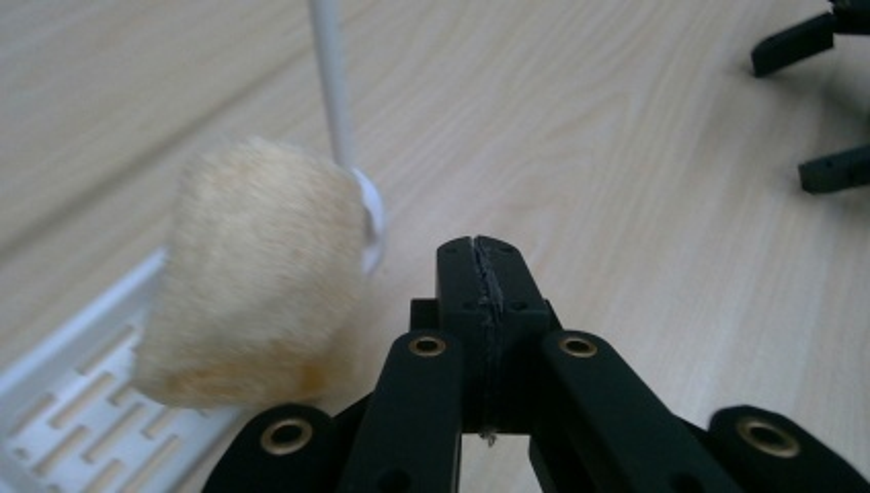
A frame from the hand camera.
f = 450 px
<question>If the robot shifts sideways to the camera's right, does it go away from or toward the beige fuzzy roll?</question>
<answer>Away from.</answer>
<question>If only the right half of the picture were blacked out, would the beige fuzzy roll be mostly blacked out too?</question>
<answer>No.</answer>
